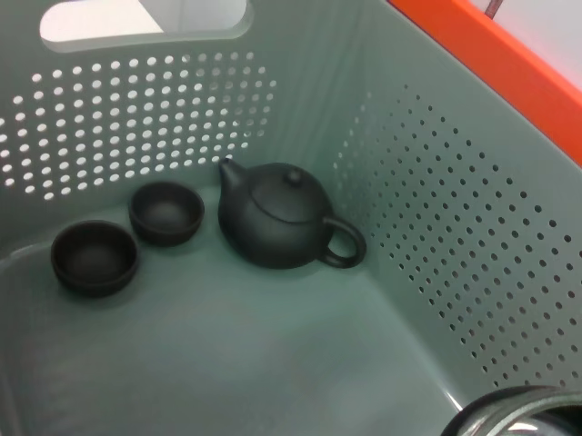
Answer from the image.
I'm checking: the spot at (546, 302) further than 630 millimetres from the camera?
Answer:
No
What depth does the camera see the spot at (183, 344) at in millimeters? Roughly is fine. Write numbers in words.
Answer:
Three hundred thirty-four millimetres
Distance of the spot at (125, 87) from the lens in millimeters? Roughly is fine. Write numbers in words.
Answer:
Three hundred three millimetres
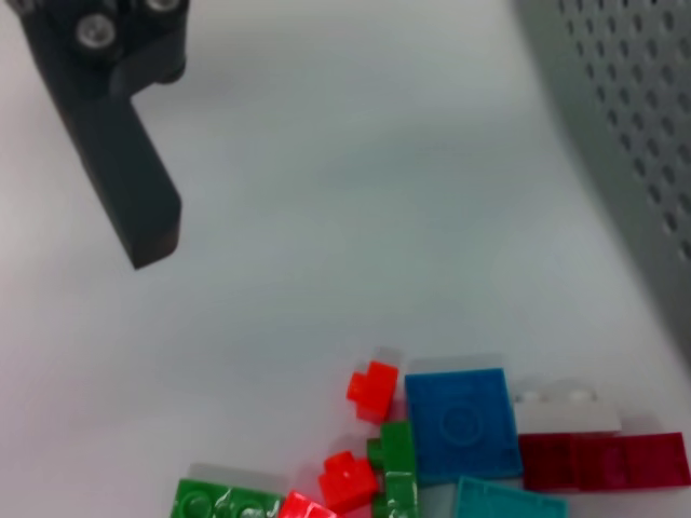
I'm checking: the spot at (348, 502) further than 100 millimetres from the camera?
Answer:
Yes
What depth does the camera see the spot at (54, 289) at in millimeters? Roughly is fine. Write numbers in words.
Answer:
Two hundred thirty-three millimetres
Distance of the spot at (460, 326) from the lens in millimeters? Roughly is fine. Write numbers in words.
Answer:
Two hundred twenty-seven millimetres
